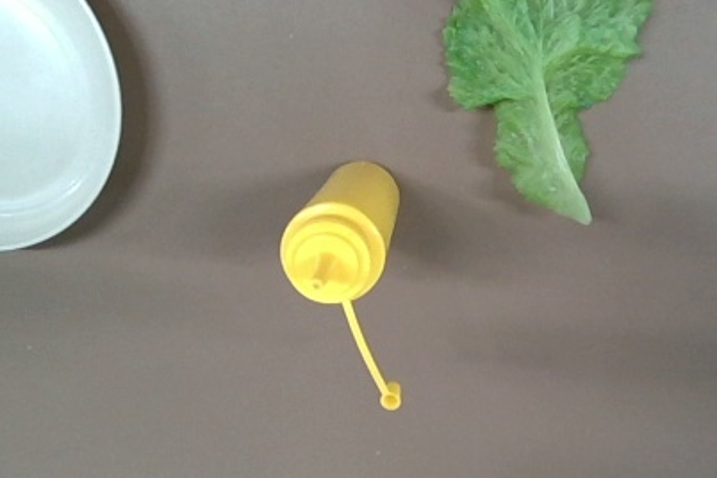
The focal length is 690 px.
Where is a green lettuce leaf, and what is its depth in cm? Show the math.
Location: (541, 31)
Edges: (445, 33), (617, 84)
Size in pixels = √((617 - 445)² + (84 - 33)²) = 179 px
Physical size ≈ 10.9 cm
Depth = focal length × physical size / size in pixels = 690 × 10.9 / 179 = 42.0 cm
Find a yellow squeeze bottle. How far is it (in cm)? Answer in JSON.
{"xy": [334, 243], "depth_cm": 30.0}
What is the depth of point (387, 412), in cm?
49.4
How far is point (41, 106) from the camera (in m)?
0.423
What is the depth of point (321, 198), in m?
0.331
